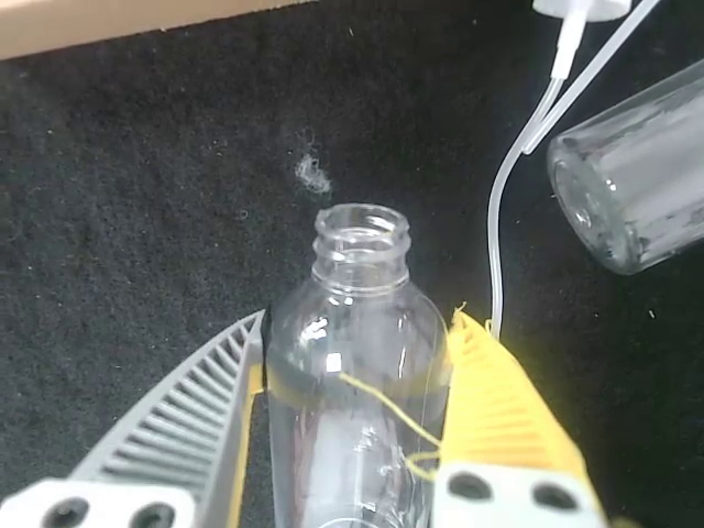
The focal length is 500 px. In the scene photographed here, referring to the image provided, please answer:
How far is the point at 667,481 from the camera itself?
20.2 centimetres

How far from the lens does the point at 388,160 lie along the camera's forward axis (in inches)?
7.05

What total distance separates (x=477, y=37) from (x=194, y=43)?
0.100m

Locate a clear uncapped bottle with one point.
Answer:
(358,375)

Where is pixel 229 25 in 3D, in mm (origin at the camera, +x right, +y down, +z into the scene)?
(-44, -85, 177)

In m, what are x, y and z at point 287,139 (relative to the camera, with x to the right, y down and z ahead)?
(-0.024, -0.046, 0.182)

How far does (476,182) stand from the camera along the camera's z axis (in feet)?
0.581

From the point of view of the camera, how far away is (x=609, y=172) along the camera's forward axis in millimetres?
129

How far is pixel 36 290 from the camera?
21.1 centimetres

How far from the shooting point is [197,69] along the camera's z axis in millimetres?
181

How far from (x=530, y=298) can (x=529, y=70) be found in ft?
0.270

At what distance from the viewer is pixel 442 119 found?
17.3 cm

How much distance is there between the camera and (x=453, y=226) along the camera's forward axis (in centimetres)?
18.1

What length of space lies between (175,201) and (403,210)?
0.288 ft

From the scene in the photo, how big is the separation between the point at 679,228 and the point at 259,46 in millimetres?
144
